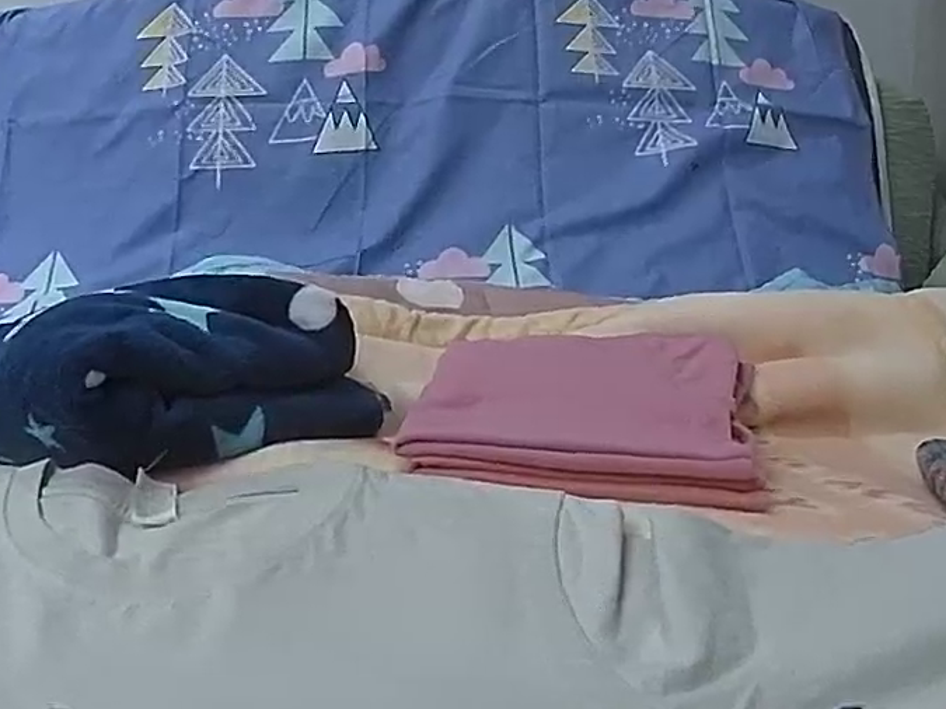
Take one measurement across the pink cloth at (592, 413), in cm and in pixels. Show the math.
Actual size ≈ 19.4 cm
Edges: (414, 403), (736, 422)
Apparent size = √((736 - 414)² + (422 - 403)²) = 323 px
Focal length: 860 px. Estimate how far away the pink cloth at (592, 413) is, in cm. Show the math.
Distance from the camera = focal length × actual size / apparent size = 860 × 19.4 / 323 = 51.7 cm
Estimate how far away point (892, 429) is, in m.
0.617
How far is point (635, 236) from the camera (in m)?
1.050
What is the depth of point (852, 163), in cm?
107.0
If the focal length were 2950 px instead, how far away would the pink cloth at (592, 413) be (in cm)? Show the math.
Distance from the camera = focal length × actual size / apparent size = 2950 × 19.4 / 323 = 177.2 cm
